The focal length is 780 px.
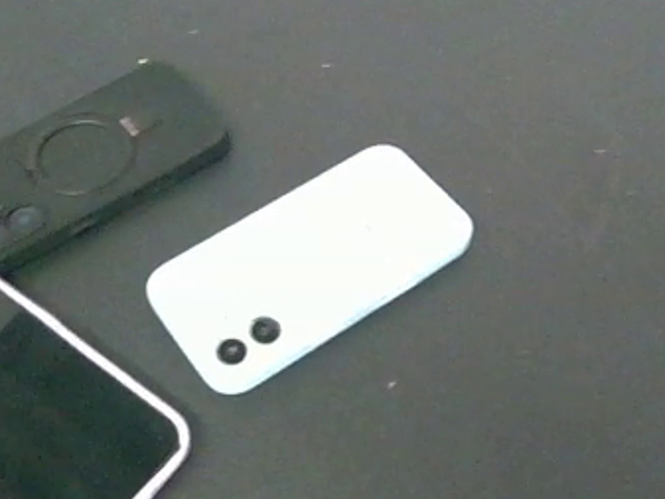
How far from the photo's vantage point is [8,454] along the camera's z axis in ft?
1.057

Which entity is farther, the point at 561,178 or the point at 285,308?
the point at 561,178

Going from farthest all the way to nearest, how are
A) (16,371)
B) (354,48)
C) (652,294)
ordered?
1. (354,48)
2. (652,294)
3. (16,371)

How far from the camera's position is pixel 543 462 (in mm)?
324

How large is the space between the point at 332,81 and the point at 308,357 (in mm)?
179

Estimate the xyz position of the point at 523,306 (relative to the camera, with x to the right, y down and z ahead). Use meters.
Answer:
(0.091, 0.028, 0.368)

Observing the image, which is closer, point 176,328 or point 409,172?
point 176,328

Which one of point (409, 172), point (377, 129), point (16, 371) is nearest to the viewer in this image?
point (16, 371)

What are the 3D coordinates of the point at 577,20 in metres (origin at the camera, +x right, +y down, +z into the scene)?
(0.149, -0.138, 0.486)

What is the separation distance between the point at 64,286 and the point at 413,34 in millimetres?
254

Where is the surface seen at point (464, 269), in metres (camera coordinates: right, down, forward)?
(0.065, 0.010, 0.380)

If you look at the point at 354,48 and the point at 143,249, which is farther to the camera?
the point at 354,48

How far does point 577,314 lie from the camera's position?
0.366 metres

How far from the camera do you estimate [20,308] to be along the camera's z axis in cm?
36.3

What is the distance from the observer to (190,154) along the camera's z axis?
16.15 inches

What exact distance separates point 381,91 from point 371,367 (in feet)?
0.575

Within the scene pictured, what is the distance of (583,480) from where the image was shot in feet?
1.049

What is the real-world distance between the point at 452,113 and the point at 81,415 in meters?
0.255

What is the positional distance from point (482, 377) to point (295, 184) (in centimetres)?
14.2

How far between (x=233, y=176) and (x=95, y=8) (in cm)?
16.6

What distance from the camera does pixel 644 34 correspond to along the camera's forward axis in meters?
0.479

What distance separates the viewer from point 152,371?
34.8cm

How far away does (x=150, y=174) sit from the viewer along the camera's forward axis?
40.1cm
